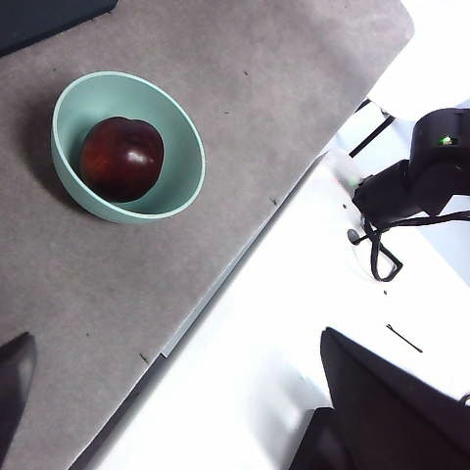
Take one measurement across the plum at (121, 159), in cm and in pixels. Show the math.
Real size ≈ 6.2 cm
Edge pixels: (79, 153), (161, 166)
Size in the image = √((161 − 79)² + (166 − 153)²) = 83 px
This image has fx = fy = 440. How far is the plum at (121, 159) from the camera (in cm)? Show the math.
Depth = focal length × real size ÷ size in the image = 440 × 6.2 ÷ 83 = 32.9 cm
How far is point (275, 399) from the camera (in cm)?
37.5
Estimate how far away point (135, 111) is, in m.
0.369
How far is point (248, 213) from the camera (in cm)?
43.5
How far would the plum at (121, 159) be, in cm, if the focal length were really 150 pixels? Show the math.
Depth = focal length × real size ÷ size in the image = 150 × 6.2 ÷ 83 = 11.2 cm
